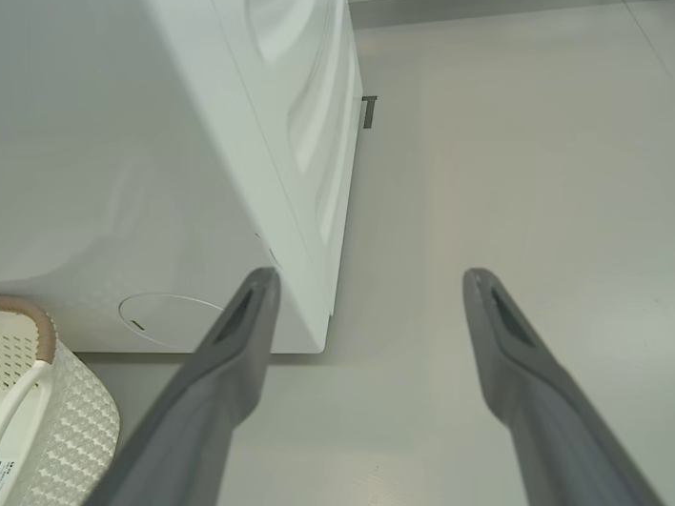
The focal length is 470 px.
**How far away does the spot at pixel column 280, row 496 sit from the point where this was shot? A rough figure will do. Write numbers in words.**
Thirty-nine centimetres.

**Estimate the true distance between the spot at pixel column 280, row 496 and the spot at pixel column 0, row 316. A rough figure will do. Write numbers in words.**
Twenty-eight centimetres.

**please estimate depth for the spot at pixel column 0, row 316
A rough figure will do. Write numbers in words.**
Thirty-nine centimetres.

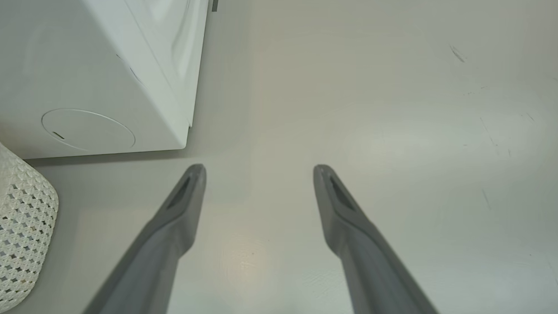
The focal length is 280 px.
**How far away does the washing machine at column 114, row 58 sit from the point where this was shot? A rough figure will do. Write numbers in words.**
Twenty-four centimetres.

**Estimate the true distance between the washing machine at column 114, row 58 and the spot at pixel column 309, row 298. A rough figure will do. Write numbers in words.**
Thirty-three centimetres.

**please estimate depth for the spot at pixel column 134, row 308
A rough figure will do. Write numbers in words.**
Five centimetres.

